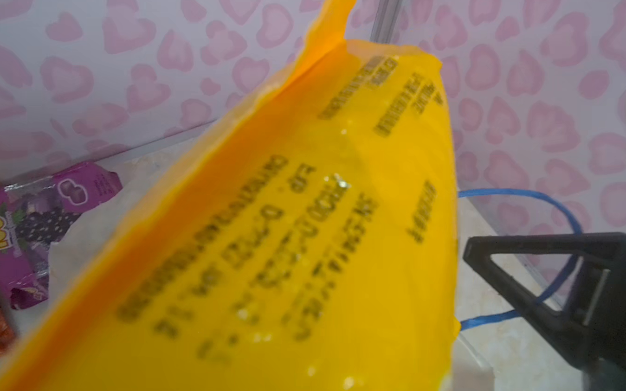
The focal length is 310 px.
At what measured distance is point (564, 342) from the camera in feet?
0.461

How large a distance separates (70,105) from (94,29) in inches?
4.53

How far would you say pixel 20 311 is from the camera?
1.410 feet

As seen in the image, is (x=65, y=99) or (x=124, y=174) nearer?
(x=65, y=99)

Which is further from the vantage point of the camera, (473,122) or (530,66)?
(473,122)

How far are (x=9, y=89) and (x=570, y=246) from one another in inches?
24.01

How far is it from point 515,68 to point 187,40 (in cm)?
51.7

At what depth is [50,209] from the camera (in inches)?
17.15

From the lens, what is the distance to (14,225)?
41.9cm

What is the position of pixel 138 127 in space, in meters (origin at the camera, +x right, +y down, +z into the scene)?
(-0.292, -0.105, 0.572)

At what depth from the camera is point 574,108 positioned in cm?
43.5

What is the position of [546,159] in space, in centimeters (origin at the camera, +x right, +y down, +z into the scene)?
(39.4, -5.7, 49.3)

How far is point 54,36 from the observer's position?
429mm

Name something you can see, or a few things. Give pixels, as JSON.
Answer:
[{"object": "blue cord handle", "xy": [511, 192]}, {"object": "big yellow packet", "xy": [269, 279]}]

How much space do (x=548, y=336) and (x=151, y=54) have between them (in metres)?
0.565

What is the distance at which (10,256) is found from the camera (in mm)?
399

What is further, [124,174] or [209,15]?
[124,174]

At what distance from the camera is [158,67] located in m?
0.519
